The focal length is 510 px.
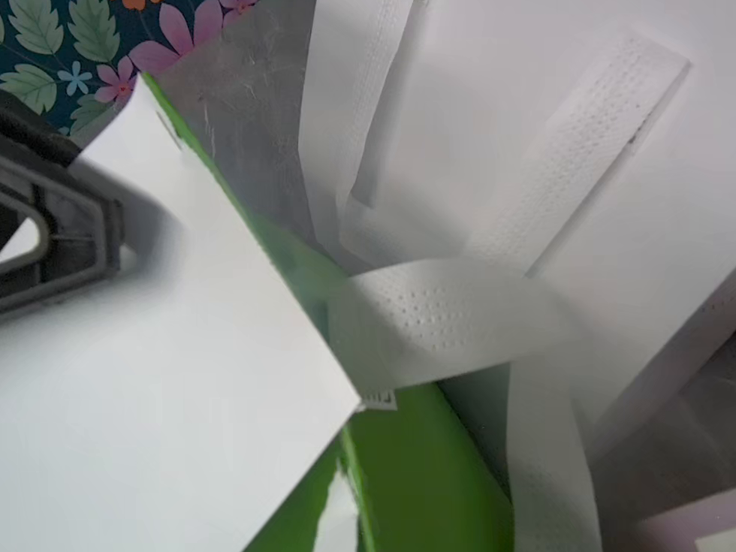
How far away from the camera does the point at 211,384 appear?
3.79 inches

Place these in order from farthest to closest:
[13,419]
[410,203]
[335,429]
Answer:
[410,203]
[13,419]
[335,429]

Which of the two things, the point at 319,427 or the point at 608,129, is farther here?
the point at 608,129

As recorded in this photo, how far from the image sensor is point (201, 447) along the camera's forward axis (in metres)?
0.10

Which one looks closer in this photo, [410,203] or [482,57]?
[482,57]

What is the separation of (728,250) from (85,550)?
0.560 ft

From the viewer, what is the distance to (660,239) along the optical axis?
150mm

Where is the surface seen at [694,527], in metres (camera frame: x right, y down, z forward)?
(0.094, 0.068, 0.137)

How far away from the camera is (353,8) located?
0.25 meters

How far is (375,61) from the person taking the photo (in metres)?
0.24

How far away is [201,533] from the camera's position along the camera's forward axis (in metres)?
0.09

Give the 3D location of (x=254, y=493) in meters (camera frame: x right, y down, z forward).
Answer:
(-0.020, 0.037, 0.089)

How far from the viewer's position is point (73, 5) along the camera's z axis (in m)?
0.57

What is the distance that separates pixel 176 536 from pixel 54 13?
629 mm

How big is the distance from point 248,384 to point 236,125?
0.46 metres

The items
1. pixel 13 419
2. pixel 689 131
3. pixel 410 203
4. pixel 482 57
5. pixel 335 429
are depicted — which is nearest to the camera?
pixel 335 429

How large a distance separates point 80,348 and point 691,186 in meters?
0.16

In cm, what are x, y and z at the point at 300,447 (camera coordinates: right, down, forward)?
(-1.2, 2.8, 8.7)

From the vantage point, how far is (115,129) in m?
0.11

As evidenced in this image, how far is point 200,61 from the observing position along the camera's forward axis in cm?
59.0

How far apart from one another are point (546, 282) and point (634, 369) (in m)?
0.04

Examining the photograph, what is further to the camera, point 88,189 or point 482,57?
point 482,57

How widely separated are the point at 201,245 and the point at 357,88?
0.558 feet
